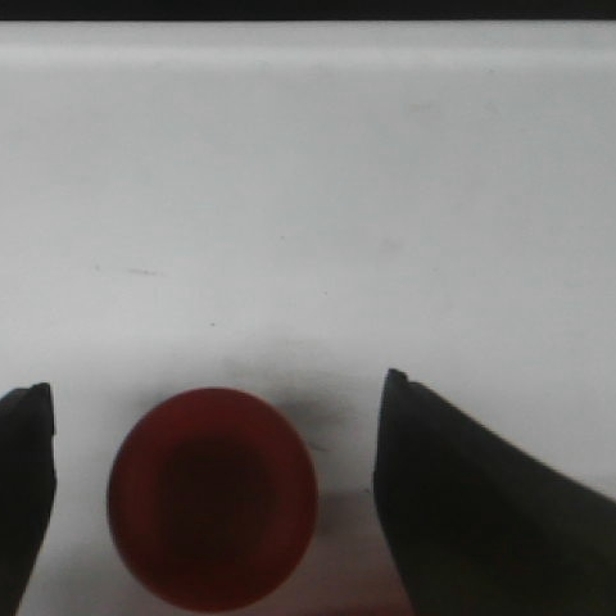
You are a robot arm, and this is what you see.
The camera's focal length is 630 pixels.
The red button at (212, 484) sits 0.7cm from the gripper's fingertips.
